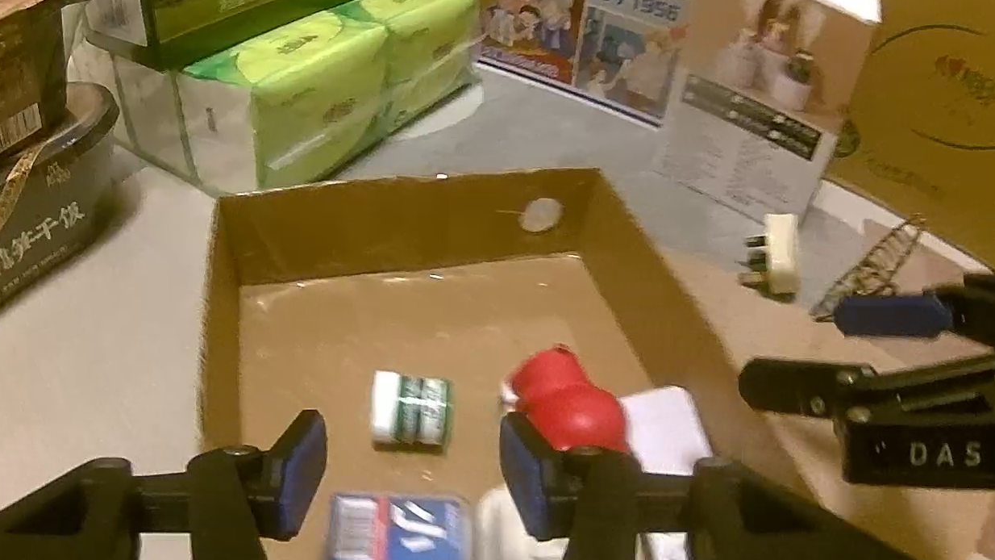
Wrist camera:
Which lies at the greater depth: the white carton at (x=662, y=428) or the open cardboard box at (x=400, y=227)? the open cardboard box
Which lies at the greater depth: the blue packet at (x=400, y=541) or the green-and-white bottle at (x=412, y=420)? the green-and-white bottle
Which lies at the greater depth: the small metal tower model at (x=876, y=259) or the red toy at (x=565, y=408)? the small metal tower model
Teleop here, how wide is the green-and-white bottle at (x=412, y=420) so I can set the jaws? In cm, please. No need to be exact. 3 centimetres
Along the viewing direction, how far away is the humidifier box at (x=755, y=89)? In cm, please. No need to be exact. 36 centimetres
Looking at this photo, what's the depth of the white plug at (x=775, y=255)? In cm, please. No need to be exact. 33 centimetres
